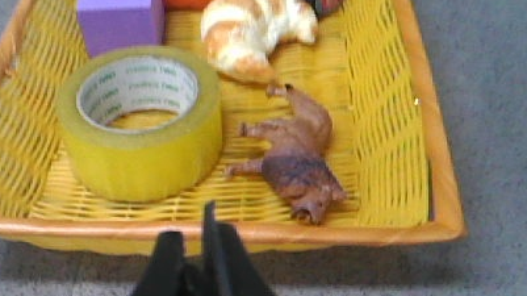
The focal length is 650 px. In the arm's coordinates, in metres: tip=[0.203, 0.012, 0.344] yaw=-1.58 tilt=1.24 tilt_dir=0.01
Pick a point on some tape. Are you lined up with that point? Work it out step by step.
Tape: at (125, 165)
Going straight down, the gripper lands: below the picture
Gap right in the picture ≈ -0.057 m
Gap up in the picture ≈ 0.211 m
Picture right, in the arm's axes = (cos(yaw), sin(yaw)) = (cos(-1.58), sin(-1.58)) = (-0.009, -1.000)
Picture up, in the arm's axes = (-sin(yaw), cos(yaw)) = (1.000, -0.009)
Move = gap right × picture right + gap up × picture up = -0.057 × (-0.009, -1.000) + 0.211 × (1.000, -0.009) = (0.212, 0.055) m
Target = tip + move = (0.203, 0.012) + (0.212, 0.055) = (0.415, 0.067) m
Length of the move = √(0.212² + 0.055²) = 0.219 m
Lined up (within 0.02 m)? 0.219 ≥ 0.02, so no
